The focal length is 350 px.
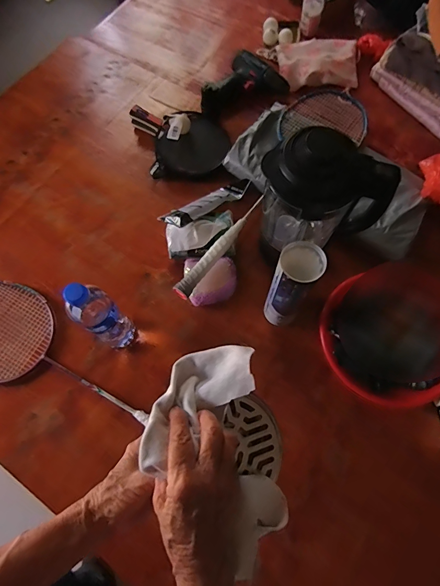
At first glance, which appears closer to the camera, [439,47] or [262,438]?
[262,438]

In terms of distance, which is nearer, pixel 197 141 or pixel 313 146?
pixel 313 146

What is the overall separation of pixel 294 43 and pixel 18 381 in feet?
3.478

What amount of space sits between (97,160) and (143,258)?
11.56 inches

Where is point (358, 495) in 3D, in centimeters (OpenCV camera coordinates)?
(22.3, 32.7, 56.8)

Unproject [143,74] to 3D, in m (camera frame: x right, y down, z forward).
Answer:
(-0.205, -0.590, 0.949)

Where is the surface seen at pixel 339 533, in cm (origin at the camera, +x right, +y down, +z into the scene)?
(18.8, 37.8, 55.3)

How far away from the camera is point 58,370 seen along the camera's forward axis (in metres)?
0.673

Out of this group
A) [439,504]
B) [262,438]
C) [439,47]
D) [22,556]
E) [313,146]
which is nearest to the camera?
[22,556]

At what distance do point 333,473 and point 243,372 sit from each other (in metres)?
0.352

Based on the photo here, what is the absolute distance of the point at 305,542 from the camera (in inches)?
21.85

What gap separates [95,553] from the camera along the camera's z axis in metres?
0.909

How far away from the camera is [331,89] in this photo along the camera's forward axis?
0.893 m

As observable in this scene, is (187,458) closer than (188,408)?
Yes

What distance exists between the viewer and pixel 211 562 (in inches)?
11.85

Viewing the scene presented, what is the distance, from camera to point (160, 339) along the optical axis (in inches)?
27.66

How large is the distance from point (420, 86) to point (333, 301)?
1.820ft

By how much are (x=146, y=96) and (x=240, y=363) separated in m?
0.845

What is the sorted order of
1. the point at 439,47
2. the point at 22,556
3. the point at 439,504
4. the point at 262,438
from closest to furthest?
the point at 22,556 → the point at 262,438 → the point at 439,504 → the point at 439,47

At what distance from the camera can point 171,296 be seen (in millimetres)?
719

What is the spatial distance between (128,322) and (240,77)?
0.688 metres

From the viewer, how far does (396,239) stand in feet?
2.306

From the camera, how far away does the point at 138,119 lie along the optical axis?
82.5cm
